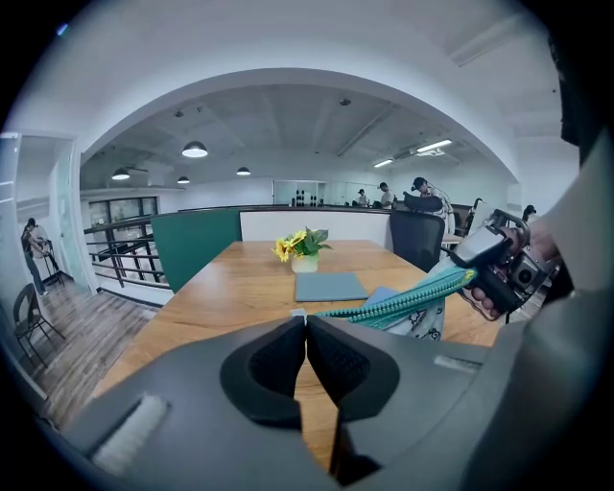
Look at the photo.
the surface at (260, 249) observed depth: 31.2 inches
the surface at (344, 260) depth estimate: 26.7 inches
the surface at (273, 111) observed depth: 103.5 inches
the surface at (229, 168) observed depth: 182.6 inches
foreground pick, the surface at (377, 170) vs the surface at (291, 318): The surface at (291, 318)
estimated 3D distance, the surface at (291, 318) to the surface at (344, 260): 24.0 inches
spatial distance the surface at (377, 170) to the surface at (378, 245): 211.1 inches
